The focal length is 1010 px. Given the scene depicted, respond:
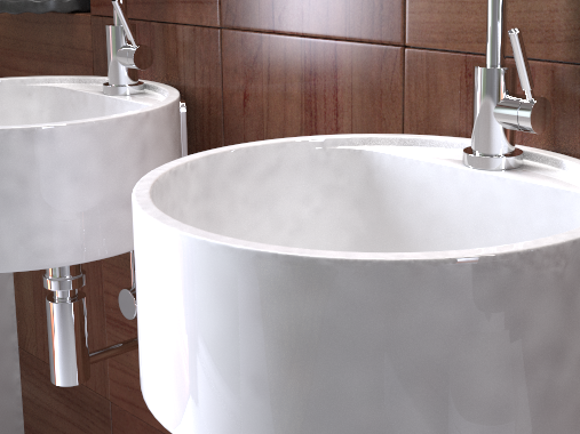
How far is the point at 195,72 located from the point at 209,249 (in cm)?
69

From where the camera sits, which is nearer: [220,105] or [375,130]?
[375,130]

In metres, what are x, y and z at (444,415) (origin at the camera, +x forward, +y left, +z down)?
(0.69, -0.10, 0.13)

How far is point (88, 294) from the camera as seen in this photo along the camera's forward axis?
169 cm

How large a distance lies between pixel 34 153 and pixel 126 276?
0.49 meters

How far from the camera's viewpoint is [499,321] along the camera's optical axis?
27.0 inches

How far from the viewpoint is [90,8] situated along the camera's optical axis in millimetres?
1526

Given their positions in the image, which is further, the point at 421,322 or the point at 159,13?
the point at 159,13

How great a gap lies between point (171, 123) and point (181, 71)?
0.47ft

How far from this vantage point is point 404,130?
43.5 inches

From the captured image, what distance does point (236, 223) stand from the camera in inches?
40.1

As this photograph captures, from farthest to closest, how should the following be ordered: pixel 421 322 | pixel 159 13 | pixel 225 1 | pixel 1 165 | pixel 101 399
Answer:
pixel 101 399
pixel 159 13
pixel 225 1
pixel 1 165
pixel 421 322

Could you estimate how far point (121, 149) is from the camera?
1188 millimetres

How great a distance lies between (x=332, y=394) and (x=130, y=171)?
58 cm

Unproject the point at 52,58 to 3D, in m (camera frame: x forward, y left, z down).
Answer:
(1.64, 0.39, -0.26)

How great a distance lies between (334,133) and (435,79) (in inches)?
6.7

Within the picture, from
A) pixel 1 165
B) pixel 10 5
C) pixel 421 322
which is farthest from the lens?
pixel 10 5

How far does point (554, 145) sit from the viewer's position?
3.17ft

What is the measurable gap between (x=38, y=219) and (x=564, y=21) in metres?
0.61

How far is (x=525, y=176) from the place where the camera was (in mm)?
917

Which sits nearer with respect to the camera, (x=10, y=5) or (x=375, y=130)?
(x=375, y=130)

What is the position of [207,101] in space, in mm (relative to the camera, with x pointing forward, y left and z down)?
(1357, 111, -156)

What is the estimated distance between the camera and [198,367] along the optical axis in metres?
0.75
